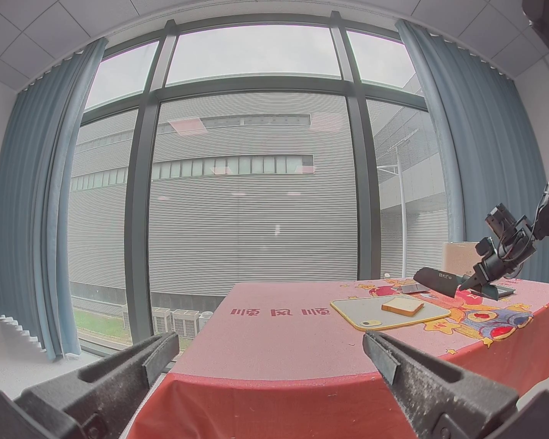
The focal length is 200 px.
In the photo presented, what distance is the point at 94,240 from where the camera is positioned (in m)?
1.13

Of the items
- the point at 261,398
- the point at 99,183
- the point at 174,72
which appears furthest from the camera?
the point at 174,72

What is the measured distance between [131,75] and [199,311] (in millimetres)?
1901

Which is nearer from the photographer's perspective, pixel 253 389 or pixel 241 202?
pixel 253 389

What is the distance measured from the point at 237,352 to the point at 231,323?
0.388ft

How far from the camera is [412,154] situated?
4.164 feet

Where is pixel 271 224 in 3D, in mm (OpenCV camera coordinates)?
(-18, 31, 1213)

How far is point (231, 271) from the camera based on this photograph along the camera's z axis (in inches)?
46.37

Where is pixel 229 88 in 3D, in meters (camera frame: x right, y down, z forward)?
(-0.302, -0.924, 1.260)

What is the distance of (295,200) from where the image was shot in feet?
4.04

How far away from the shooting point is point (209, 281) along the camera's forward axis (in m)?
1.17

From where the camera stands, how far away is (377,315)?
1.278 feet

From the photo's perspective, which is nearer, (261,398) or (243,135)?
(261,398)

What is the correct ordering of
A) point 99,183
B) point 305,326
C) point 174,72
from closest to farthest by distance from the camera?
1. point 305,326
2. point 99,183
3. point 174,72

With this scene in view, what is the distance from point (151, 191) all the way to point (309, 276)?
1.17 meters

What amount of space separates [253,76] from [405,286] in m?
1.52

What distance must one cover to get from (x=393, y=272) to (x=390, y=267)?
1.67 inches

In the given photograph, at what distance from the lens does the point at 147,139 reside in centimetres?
116.3

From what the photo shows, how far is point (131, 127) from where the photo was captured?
1.20 metres

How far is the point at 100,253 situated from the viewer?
3.671 feet

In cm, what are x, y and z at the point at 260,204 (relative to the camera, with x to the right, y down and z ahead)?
(-8.6, -9.0, 122.3)

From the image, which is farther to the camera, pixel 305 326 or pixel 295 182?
pixel 295 182

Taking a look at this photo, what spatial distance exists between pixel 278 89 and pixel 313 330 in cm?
146.9
